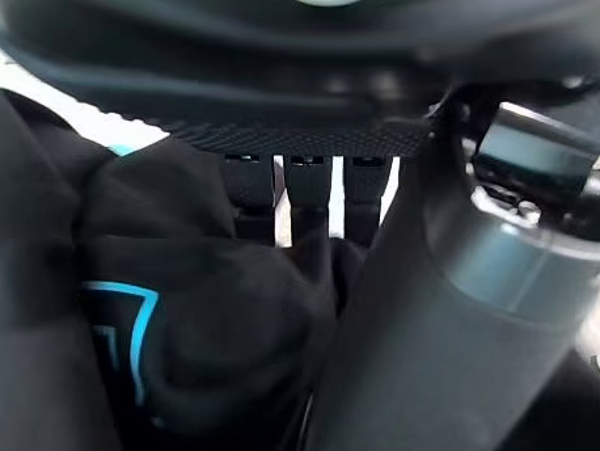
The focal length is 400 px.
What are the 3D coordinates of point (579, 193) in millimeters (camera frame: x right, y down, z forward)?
(43, -5, 57)

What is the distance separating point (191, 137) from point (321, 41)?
3.9cm

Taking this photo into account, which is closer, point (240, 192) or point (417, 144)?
point (417, 144)

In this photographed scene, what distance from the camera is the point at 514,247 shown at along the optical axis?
0.170 feet

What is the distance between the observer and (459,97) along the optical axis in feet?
0.199

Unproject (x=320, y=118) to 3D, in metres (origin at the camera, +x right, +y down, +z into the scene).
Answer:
(0.004, -0.018, 0.067)

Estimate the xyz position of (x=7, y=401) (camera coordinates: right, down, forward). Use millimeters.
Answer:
(-62, 38, 92)

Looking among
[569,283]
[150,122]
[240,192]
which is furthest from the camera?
[240,192]

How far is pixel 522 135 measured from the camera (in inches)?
2.16

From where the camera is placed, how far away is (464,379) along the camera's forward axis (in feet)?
0.210

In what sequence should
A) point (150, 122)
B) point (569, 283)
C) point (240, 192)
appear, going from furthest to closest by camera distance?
1. point (240, 192)
2. point (150, 122)
3. point (569, 283)

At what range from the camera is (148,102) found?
6.6 cm

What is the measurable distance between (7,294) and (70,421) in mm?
51

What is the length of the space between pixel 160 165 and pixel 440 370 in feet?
0.393

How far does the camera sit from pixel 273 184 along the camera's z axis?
12.0 centimetres

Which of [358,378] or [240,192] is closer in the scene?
[358,378]

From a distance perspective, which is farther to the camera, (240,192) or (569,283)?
(240,192)

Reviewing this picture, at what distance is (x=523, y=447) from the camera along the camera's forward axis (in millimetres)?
72

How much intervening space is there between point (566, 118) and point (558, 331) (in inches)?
1.25

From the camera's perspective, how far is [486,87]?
5.8 centimetres

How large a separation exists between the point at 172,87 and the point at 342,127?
0.028 m

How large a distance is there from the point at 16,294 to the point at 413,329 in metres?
0.114

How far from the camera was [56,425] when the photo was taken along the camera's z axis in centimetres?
8.9
